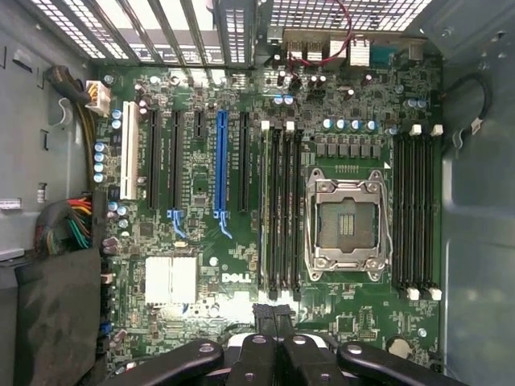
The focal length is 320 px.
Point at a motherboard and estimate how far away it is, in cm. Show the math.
Position in the image: (272, 184)
Opposite edges: (109, 208), (438, 208)
Size in the image = 438 - 109 = 329 px
True size: about 30.4 cm
Depth = focal length * true size / size in the image = 320 * 30.4 / 329 = 29.6 cm
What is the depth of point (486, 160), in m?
0.25
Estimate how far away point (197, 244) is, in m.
0.29
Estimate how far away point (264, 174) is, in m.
0.28
